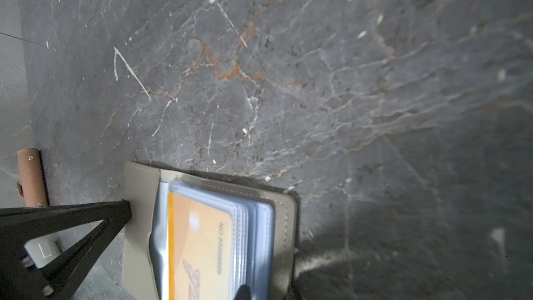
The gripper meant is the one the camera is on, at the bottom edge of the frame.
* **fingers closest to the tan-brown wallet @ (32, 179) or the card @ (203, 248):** The card.
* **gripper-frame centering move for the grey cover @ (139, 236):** Left: 4.3 in, down: 1.1 in.
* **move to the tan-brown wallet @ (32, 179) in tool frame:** Left: 15.0 in, down: 2.4 in, forward: 8.9 in.
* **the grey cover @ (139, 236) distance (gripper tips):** 5.1 in.
